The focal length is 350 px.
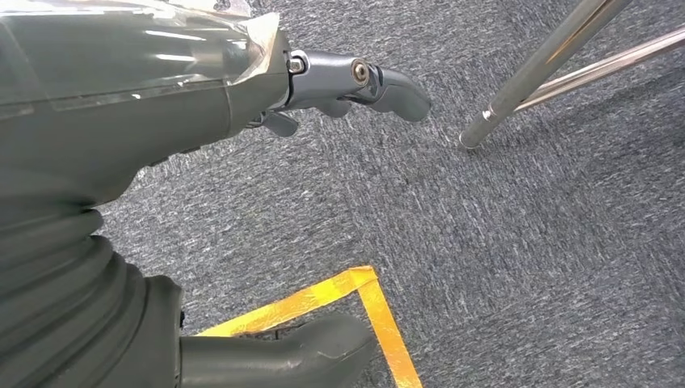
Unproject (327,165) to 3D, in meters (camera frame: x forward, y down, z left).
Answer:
(0.539, -0.040, 0.024)

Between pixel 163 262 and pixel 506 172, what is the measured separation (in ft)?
1.776

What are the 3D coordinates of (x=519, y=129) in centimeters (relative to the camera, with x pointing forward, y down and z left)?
(56.5, -10.0, -28.7)

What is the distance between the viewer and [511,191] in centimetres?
55.2

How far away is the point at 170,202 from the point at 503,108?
47.1cm

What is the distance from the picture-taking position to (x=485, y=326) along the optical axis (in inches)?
20.68

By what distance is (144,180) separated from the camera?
0.518 meters

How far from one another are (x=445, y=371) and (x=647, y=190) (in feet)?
1.449

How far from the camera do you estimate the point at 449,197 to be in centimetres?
54.5

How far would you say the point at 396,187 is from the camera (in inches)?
21.34

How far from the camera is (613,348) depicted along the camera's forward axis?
53.2 cm

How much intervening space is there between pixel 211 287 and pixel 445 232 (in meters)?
0.360

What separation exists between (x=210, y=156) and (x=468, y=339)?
0.479 metres

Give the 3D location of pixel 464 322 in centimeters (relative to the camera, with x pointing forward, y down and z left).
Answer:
(52.4, 19.9, -18.3)

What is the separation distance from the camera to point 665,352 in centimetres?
53.7

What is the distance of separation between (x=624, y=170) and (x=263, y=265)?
599mm

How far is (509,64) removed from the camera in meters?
0.577

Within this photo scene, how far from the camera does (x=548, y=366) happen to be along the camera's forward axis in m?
0.524
